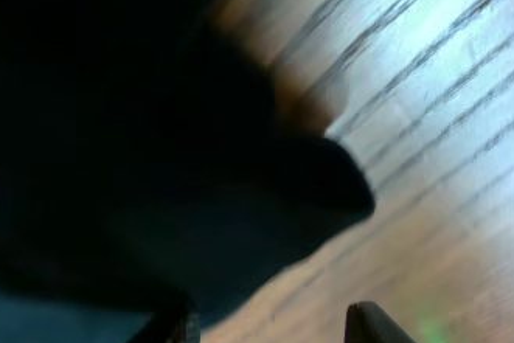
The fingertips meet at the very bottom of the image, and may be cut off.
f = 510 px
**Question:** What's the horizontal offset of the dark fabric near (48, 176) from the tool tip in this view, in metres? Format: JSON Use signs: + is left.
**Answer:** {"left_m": 0.047}

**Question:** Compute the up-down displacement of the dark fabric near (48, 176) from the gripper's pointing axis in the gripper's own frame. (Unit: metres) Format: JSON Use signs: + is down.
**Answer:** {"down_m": -0.020}

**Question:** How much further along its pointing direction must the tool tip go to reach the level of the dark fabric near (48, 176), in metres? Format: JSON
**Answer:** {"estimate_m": 0.022}

